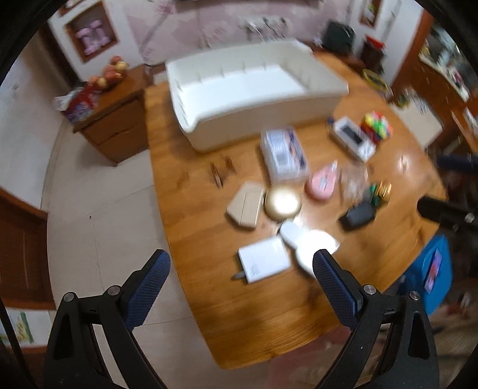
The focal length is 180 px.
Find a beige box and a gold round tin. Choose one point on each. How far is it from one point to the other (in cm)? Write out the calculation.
Beige box: pixel (246, 208), depth ≈ 26.6 cm
Gold round tin: pixel (282, 203), depth ≈ 26.8 cm
Offset across the image ≈ 5.4 cm
Depth offset = 26.8 − 26.6 = 0.2 cm
Straight-line distance = √(offset across the image² + depth offset²) = √(5.4² + 0.2²) = 5.4 cm
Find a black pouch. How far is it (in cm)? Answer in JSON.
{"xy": [358, 215], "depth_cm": 24.7}
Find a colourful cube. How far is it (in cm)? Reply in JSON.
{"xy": [376, 127], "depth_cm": 28.3}
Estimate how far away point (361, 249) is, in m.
0.25
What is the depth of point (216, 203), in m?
0.29
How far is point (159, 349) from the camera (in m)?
0.70
